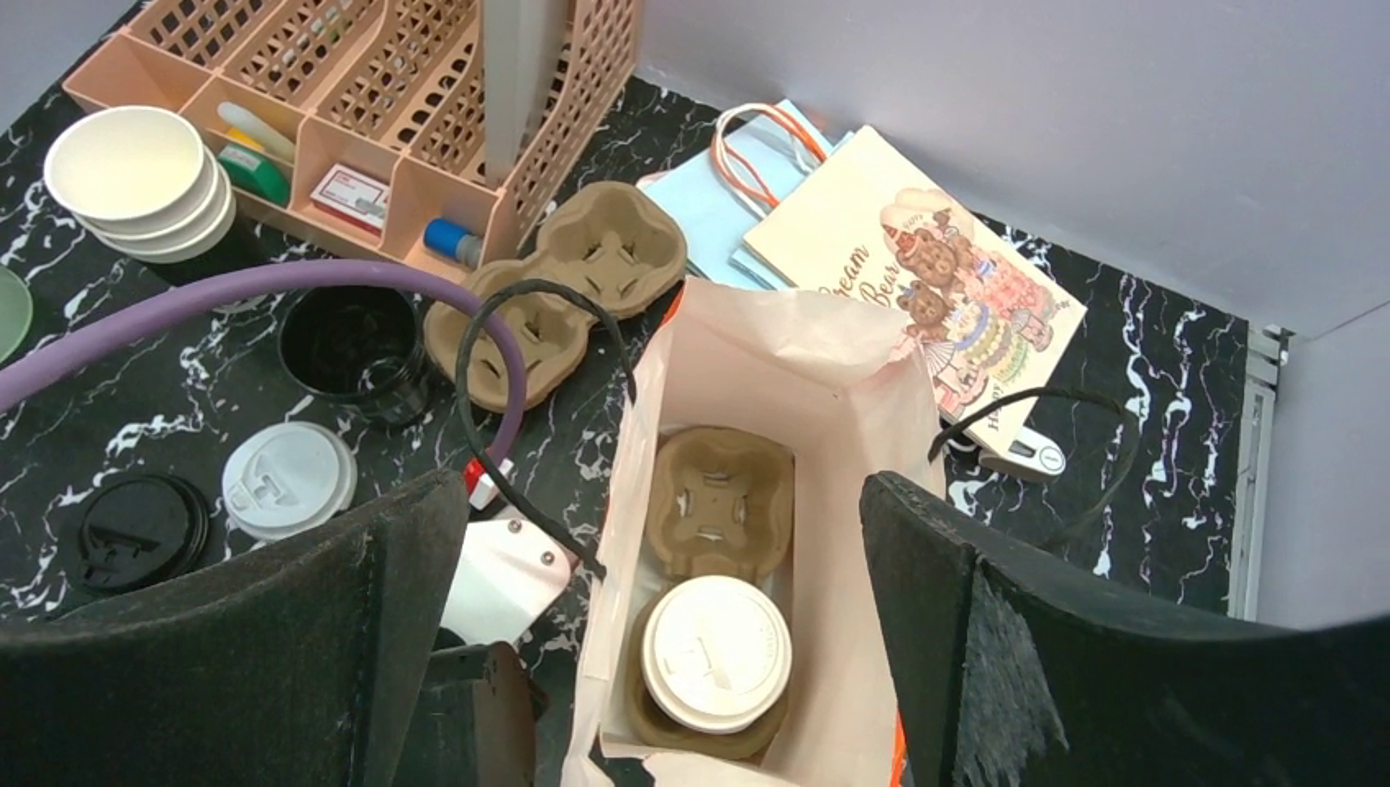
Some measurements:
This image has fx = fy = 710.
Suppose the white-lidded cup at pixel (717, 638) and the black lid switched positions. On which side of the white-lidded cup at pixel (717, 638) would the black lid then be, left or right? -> right
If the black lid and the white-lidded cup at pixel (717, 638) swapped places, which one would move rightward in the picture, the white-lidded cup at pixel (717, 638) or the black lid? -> the black lid
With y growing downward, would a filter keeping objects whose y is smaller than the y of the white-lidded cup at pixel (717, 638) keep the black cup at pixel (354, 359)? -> yes
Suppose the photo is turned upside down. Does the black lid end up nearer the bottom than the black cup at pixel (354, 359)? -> no
